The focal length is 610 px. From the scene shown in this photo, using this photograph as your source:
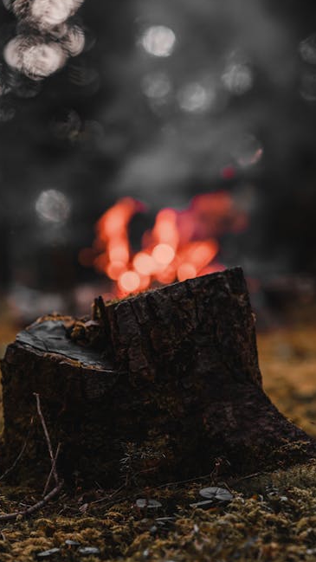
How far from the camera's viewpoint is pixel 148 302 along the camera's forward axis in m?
3.04

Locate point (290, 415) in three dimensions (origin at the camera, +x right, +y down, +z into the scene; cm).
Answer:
(103, 105, 469)

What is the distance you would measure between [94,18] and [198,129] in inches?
362

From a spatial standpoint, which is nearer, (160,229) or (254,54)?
(160,229)

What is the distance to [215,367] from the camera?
10.2ft

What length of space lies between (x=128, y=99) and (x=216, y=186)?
6.09 m

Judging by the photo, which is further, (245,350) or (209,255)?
(209,255)

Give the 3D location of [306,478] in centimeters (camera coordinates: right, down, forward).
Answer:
(72, 96, 291)

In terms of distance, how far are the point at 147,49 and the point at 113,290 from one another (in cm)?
355

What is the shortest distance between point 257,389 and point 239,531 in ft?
2.89

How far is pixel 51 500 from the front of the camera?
2.99 m

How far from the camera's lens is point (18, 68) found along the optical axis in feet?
10.7

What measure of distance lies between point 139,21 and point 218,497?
3.71m

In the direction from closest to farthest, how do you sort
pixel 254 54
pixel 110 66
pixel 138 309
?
pixel 138 309 < pixel 110 66 < pixel 254 54

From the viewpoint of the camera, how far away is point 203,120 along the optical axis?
12645 millimetres

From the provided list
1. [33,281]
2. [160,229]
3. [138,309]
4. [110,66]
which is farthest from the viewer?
[33,281]

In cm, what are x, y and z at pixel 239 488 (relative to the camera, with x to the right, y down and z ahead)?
(39, 100, 287)

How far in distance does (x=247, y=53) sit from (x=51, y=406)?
6501 millimetres

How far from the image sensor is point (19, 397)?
3238 mm

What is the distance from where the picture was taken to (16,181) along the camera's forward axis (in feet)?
31.3

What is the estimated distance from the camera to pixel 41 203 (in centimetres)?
2448

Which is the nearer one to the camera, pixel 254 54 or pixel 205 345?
pixel 205 345

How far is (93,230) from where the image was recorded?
1520 centimetres
